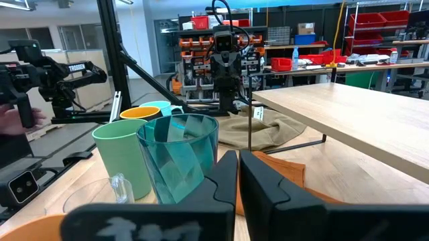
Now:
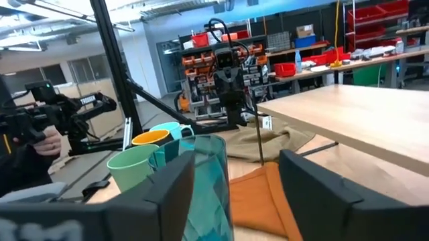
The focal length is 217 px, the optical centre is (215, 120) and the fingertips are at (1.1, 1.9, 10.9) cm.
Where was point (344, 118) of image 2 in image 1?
[337, 113]
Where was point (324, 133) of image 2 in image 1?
[316, 126]
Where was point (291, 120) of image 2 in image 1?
[284, 110]
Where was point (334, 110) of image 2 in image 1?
[326, 105]
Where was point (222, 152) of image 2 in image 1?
[214, 133]
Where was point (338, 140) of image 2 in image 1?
[327, 135]
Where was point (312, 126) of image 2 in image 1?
[304, 118]
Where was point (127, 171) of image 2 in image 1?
[113, 143]
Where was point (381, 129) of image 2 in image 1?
[371, 127]
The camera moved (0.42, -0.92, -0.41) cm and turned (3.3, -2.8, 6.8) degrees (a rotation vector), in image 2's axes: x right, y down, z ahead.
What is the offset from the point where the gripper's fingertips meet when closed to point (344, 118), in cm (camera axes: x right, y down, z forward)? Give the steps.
In image 1: (337, 113)
Lens distortion: small
Corrected for the turn = (337, 113) rotated by (-3.3, 2.8, -6.8) degrees = (350, 110)
Parallax in y = 110 - 118 = -8 px, too small to triangulate
Depth ≈ 27.8 cm
Right of the camera ≈ 16.8 cm
Down from the camera ≈ -0.3 cm
From the fingertips = (right, down, depth) - fingertips = (16.8, -0.3, 27.8) - (1.1, 1.9, 10.9) = (15.7, -2.2, 16.9) cm
Between the fingers? no
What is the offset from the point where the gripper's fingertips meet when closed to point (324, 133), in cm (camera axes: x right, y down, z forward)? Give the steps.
In image 1: (316, 126)
Lens distortion: small
Corrected for the turn = (316, 126) rotated by (-3.3, 2.8, -6.8) degrees = (330, 126)
Parallax in y = 126 - 133 = -7 px, too small to triangulate
Depth ≈ 26.1 cm
Right of the camera ≈ 13.3 cm
Down from the camera ≈ 1.5 cm
From the fingertips = (right, down, depth) - fingertips = (13.3, 1.5, 26.1) - (1.1, 1.9, 10.9) = (12.2, -0.4, 15.2) cm
Between the fingers? no
